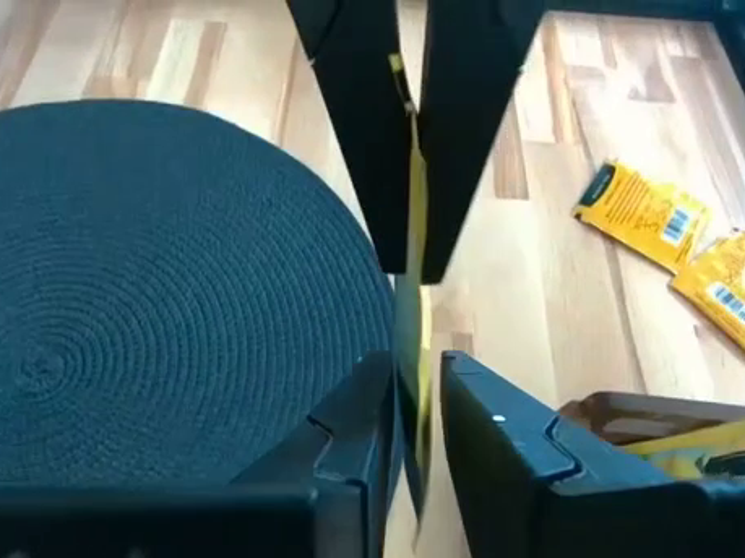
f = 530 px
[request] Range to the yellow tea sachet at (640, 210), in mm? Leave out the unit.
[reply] 339
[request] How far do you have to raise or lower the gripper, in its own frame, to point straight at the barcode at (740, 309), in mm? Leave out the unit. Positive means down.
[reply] 63
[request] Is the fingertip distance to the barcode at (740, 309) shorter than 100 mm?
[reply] no
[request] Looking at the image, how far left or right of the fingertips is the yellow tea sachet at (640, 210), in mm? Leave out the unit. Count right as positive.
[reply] 161
